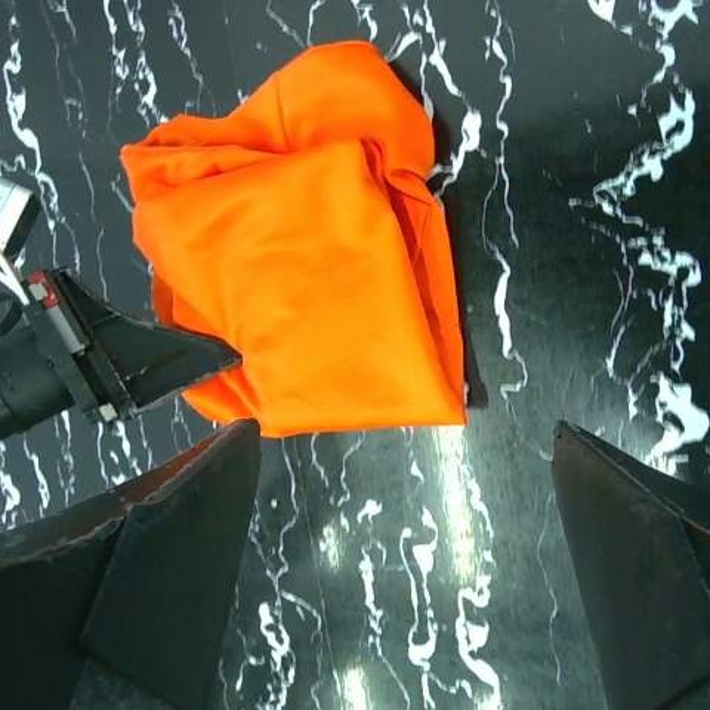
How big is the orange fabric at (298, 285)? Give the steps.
Real span ≈ 21.2 cm
Endpoints: (267, 81), (320, 430)
Span in pixels = sqrt((320 - 267)^2 + (430 - 81)^2) = 353 px
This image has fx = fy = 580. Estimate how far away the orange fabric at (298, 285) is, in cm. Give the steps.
Depth = focal length * real span / span in pixels = 580 * 21.2 / 353 = 34.8 cm
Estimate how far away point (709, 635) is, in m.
0.072
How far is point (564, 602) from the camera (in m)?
0.357
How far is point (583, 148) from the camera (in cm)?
30.4
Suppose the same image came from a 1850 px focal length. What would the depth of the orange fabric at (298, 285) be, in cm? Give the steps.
Depth = focal length * real span / span in pixels = 1850 * 21.2 / 353 = 111.1 cm
